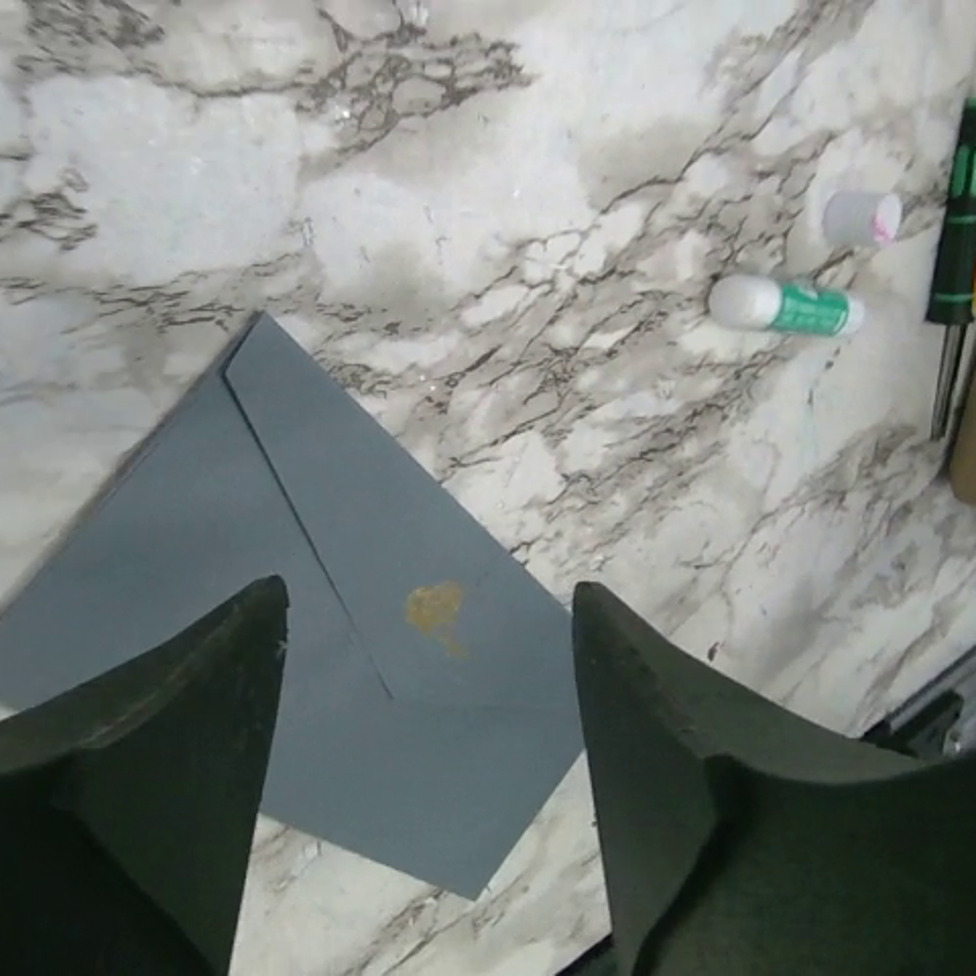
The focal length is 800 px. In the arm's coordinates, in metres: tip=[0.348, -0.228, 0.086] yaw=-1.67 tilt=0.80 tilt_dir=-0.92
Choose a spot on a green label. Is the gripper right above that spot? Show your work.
Green label: pixel (816, 314)
Where the gripper would land: (258, 485)
Gap right in the image ≈ 0.214 m
Gap up in the image ≈ 0.029 m
Image right, in the arm's axes = (cos(yaw), sin(yaw)) = (cos(-1.67), sin(-1.67)) = (-0.099, -0.995)
Image up, in the arm's axes = (-sin(yaw), cos(yaw)) = (0.995, -0.099)
Move = gap right × image right + gap up × image up = 0.214 × (-0.099, -0.995) + 0.029 × (0.995, -0.099) = (0.008, -0.216) m
Goal = tip + move = (0.348, -0.228) + (0.008, -0.216) = (0.356, -0.444) m
Distance to move = √(0.008² + (-0.216)²) = 0.216 m
Lined up (within 0.02 m)? 0.216 ≥ 0.02, so no
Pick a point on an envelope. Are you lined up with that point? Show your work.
Envelope: pixel (428, 722)
Where the gripper would land: (258, 485)
Gap right in the image ≈ 0.052 m
Gap up in the image ≈ -0.097 m
Image right, in the arm's axes = (cos(yaw), sin(yaw)) = (cos(-1.67), sin(-1.67)) = (-0.099, -0.995)
Image up, in the arm's axes = (-sin(yaw), cos(yaw)) = (0.995, -0.099)
Move = gap right × image right + gap up × image up = 0.052 × (-0.099, -0.995) + (-0.097) × (0.995, -0.099) = (-0.102, -0.042) m
Goal = tip + move = (0.348, -0.228) + (-0.102, -0.042) = (0.246, -0.270) m
Distance to move = √((-0.102)² + (-0.042)²) = 0.110 m
Lined up (within 0.02 m)? 0.110 ≥ 0.02, so no
